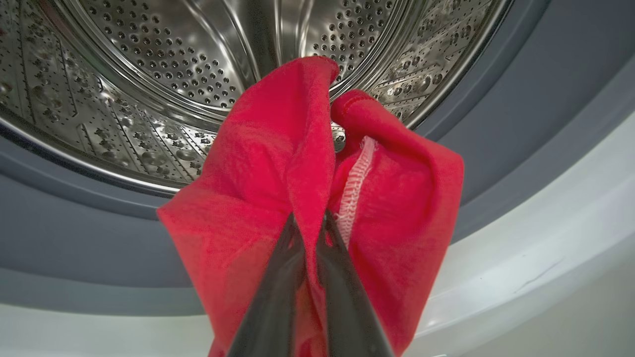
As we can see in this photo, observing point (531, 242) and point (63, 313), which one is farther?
point (531, 242)

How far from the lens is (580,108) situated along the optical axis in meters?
0.08

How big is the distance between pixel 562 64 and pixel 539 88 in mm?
11

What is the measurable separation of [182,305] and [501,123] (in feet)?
0.57

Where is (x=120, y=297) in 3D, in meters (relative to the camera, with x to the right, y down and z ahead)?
(-0.087, 0.056, 0.105)

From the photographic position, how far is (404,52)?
0.34 m

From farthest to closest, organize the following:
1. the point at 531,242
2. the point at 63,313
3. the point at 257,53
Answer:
1. the point at 257,53
2. the point at 531,242
3. the point at 63,313

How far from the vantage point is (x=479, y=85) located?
0.404ft

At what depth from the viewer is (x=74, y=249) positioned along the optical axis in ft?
0.34

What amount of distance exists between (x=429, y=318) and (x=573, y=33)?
17.5cm

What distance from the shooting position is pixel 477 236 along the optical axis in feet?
0.43

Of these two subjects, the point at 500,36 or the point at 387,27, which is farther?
the point at 387,27

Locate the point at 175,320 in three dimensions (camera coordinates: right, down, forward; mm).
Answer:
(-73, 76, 123)

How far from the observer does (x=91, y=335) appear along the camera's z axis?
0.386 feet

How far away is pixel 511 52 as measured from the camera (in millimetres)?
108

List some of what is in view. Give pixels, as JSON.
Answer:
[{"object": "red fabric", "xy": [258, 163]}, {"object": "steel drum", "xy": [149, 75]}]

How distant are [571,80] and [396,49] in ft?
1.01

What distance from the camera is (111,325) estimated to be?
4.52 inches
